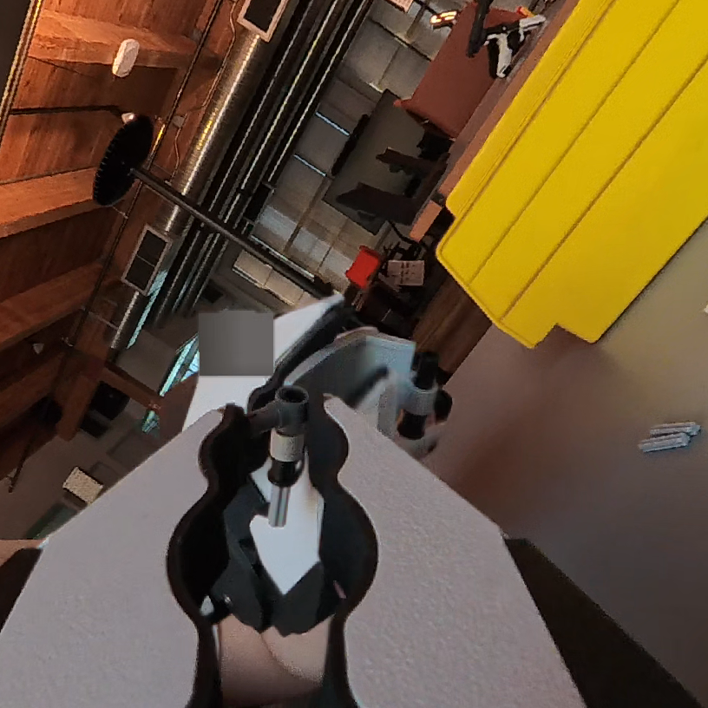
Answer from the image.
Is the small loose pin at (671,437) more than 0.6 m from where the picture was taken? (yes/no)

No.

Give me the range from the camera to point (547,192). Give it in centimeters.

Approximately 37 cm.

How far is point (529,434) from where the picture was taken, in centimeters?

Roughly 40 cm.

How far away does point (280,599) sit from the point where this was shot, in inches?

About 9 in from the camera.

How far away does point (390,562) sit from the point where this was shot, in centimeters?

About 9 cm from the camera.

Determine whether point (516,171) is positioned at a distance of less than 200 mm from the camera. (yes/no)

No.

